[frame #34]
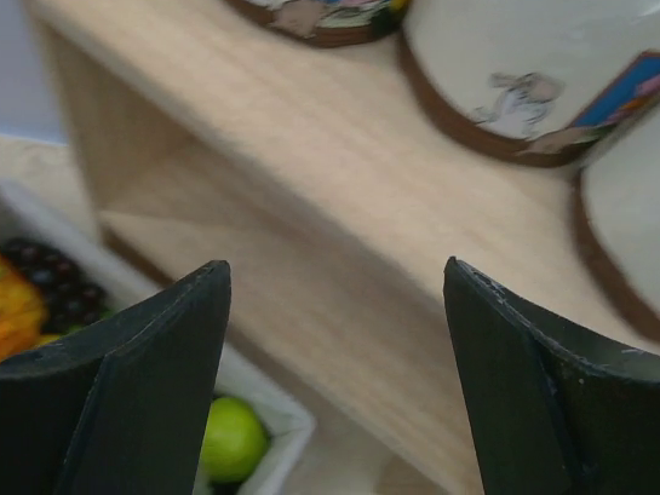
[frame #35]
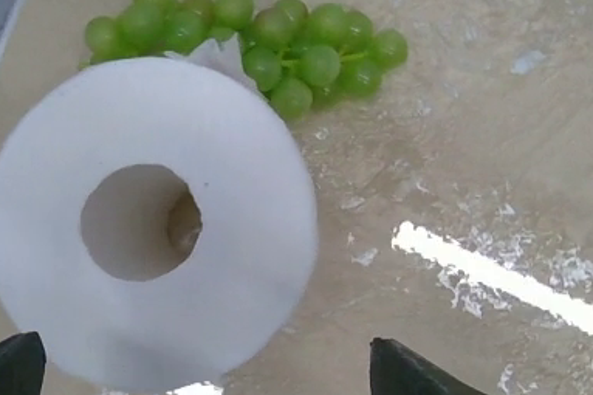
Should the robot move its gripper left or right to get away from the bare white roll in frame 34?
left
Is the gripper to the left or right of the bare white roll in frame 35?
right
